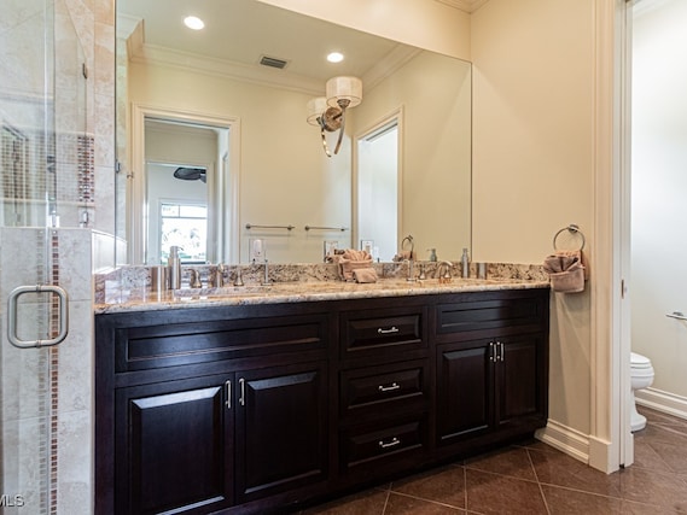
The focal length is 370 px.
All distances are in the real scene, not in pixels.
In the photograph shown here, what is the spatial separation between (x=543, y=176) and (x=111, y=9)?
2359mm

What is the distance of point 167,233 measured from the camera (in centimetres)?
180

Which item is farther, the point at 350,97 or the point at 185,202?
the point at 350,97

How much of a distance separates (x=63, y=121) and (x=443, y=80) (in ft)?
7.49

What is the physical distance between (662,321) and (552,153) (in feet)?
5.23

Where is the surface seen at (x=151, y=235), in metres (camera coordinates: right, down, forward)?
(-0.93, -0.11, 1.76)

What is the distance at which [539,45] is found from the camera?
87.8 inches

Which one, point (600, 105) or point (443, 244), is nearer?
point (600, 105)

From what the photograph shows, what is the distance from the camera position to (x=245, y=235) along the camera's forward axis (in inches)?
79.0

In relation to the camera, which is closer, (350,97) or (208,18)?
(208,18)

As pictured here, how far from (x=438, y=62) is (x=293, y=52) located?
3.43ft

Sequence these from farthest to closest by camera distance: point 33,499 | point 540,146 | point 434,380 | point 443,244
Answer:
point 443,244 > point 540,146 > point 434,380 > point 33,499

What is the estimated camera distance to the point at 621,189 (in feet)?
6.27

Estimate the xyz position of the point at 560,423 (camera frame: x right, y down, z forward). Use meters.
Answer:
(1.20, 0.93, 2.13)

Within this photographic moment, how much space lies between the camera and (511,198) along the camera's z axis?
2.41m

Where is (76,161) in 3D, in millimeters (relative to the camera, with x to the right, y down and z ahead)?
(-1072, -388, 1446)

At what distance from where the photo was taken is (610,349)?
1923mm

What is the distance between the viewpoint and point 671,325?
2.69 m

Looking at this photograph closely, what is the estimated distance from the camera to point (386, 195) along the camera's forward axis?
2493 mm

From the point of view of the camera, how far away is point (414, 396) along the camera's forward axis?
1758 mm

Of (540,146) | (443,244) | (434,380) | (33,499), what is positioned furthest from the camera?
(443,244)

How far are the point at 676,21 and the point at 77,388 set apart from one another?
4.01 metres

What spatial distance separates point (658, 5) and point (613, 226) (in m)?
2.06
